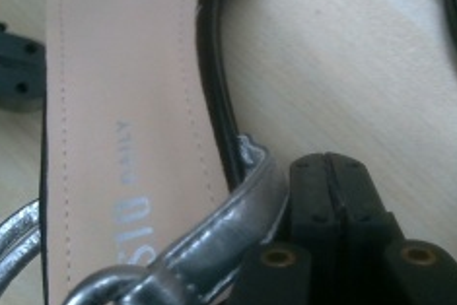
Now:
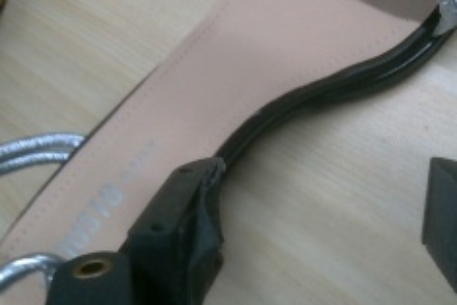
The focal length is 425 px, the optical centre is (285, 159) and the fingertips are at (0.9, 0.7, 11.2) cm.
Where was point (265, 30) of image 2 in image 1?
out of view
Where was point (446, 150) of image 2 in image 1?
[332, 42]
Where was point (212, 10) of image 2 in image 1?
out of view
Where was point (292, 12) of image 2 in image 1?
out of view
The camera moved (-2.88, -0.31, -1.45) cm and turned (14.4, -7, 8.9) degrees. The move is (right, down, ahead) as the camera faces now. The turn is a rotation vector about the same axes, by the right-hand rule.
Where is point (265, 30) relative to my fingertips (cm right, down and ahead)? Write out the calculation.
Same point in image 1: out of view, so can't triangulate
Depth by eye ≈ 17.5 cm
Right of the camera = (x - centre x) × depth / focal length = (265 - 285) × 17.5 / 425 = -0.8 cm
Down from the camera = (y - centre y) × depth / focal length = (30 - 159) × 17.5 / 425 = -5.3 cm
Offset = (right, down, depth) - fingertips = (-0.8, -5.3, 17.5) - (0.9, 0.7, 11.2) = (-1.7, -6.0, 6.3) cm
Is that point where the fingertips would close? no
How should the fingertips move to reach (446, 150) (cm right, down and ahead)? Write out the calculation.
Same point in image 1: (332, 42)
Lens distortion: small
With the camera's turn undone = (332, 42) rotated by (-14.4, 7, -8.9) degrees = (372, 141)
Parallax in x = 372 - 446 = -74 px
Pixels from centre = 372 - 285 = 87 px
Depth = (focal length × move right - pixels from centre × move ahead) / parallax = (425 × (-2.88) - 87 × (-1.45)) / (-74) = (-1224 - (-126.15)) / (-74) = -1097.85 / (-74) = 14.8 cm
Right of the camera = (x - centre x) × depth / focal length = (446 - 285) × 14.8 / 425 = 5.6 cm
Down from the camera = (y - centre y) × depth / focal length = (150 - 159) × 14.8 / 425 = -0.3 cm
Offset = (right, down, depth) - fingertips = (5.6, -0.3, 14.8) - (0.9, 0.7, 11.2) = (4.7, -1.0, 3.6) cm
Is that point where the fingertips would close? no
